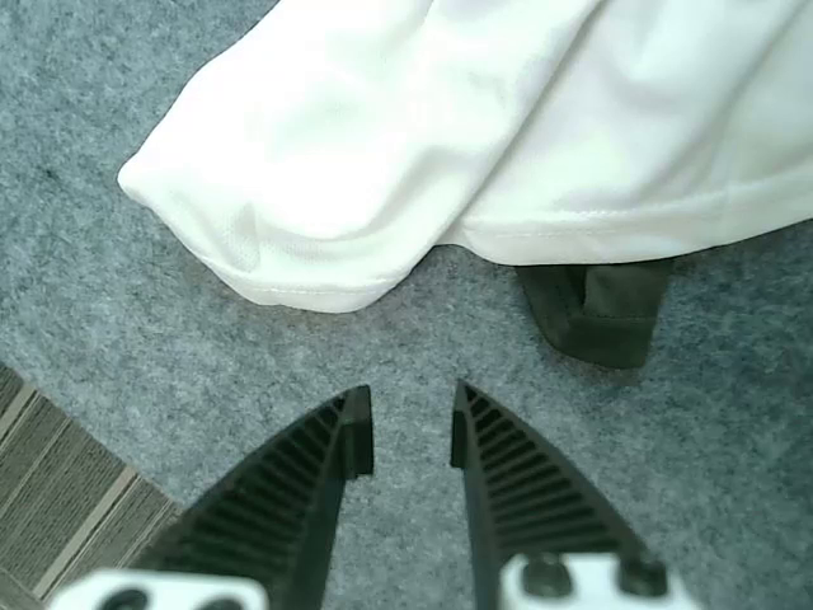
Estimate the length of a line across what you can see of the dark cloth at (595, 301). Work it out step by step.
True size ≈ 3.3 cm
Edges: (594, 266), (599, 365)
Size in the image = sqrt((599 - 594)^2 + (365 - 266)^2) = 99 px
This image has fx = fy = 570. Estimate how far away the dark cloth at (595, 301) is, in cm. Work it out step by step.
Distance from the camera = focal length * true size / size in the image = 570 * 3.3 / 99 = 19.0 cm
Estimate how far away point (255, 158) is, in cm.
17.6
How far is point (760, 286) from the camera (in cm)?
18.8
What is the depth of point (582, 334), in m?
0.188
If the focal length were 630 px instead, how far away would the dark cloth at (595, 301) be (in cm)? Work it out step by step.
Distance from the camera = focal length * true size / size in the image = 630 * 3.3 / 99 = 21.0 cm
